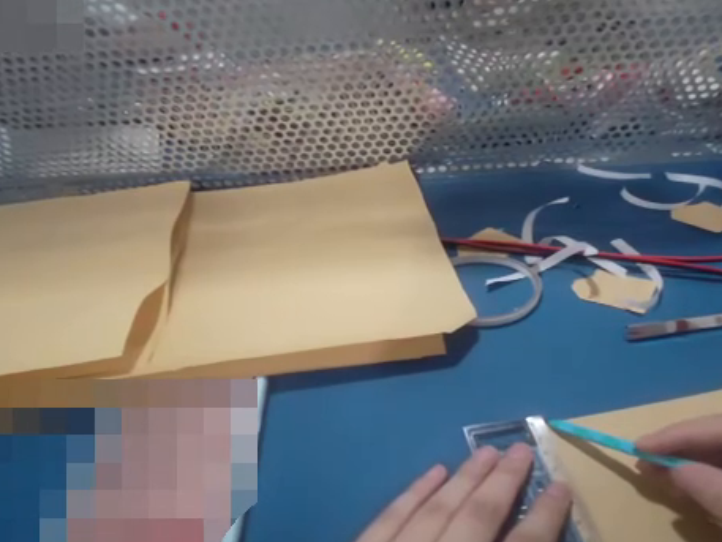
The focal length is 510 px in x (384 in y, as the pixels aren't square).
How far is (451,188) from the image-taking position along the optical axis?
473mm

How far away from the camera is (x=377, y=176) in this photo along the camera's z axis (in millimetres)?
469

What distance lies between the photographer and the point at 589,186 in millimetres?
443

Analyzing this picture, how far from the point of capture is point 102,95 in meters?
0.614

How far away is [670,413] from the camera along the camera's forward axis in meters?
0.244

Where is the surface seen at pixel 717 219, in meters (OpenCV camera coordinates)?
(0.282, -0.054, 0.374)

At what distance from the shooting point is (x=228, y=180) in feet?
1.713

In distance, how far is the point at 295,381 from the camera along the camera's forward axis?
0.306m

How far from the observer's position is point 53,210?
19.06 inches

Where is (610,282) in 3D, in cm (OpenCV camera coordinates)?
(17.4, 1.1, 33.6)

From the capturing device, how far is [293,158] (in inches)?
20.40
